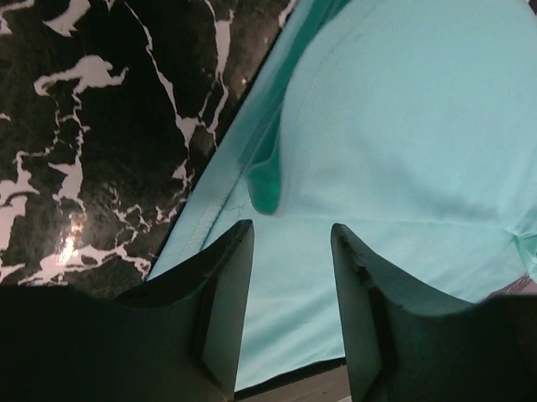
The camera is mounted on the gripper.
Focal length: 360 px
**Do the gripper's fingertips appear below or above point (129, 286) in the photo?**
Above.

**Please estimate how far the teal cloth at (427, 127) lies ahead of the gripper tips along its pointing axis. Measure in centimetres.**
About 6.9 centimetres.

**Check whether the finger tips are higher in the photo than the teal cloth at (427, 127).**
No.

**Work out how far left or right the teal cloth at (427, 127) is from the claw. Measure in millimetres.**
73 millimetres right.

